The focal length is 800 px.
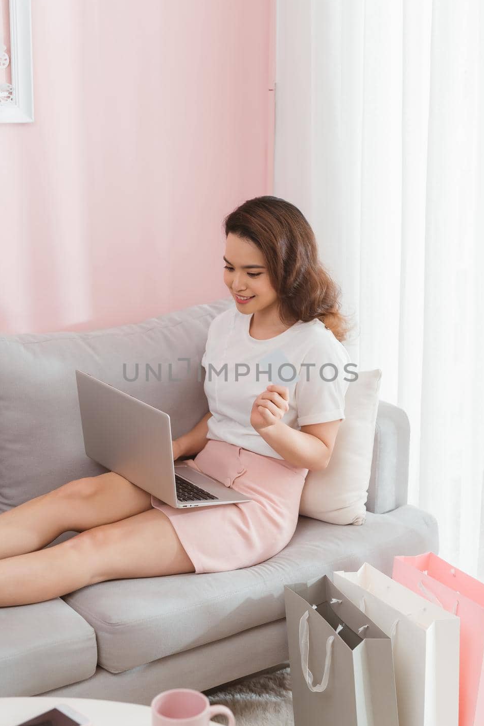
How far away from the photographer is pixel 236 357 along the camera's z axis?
6.59 feet

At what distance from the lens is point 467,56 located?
197 centimetres

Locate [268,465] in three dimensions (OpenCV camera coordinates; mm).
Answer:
(62, 243, 1904)

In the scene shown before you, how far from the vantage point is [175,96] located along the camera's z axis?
97.1 inches

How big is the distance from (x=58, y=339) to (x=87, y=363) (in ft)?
0.34

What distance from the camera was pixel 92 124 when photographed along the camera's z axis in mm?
2324

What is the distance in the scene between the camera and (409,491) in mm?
2327

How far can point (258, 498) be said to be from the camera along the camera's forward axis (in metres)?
1.85

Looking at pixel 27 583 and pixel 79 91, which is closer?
pixel 27 583

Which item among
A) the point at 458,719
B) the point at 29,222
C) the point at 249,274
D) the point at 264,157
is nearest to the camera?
the point at 458,719

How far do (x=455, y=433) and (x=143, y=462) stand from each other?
2.82ft

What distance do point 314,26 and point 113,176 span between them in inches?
29.5

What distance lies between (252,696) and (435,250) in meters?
1.18

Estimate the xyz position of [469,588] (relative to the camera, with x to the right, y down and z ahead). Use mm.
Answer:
(476, 473, 1677)

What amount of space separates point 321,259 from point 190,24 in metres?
0.82

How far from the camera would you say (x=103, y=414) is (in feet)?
6.02

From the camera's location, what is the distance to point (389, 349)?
2.34 metres

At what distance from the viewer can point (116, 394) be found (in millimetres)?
1732

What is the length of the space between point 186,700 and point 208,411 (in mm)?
1165

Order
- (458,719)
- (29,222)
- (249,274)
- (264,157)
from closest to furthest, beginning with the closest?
1. (458,719)
2. (249,274)
3. (29,222)
4. (264,157)

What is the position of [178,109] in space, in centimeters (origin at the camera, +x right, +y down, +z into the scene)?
(-20, -78, 248)

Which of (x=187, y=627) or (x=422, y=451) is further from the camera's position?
(x=422, y=451)

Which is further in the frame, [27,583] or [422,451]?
[422,451]
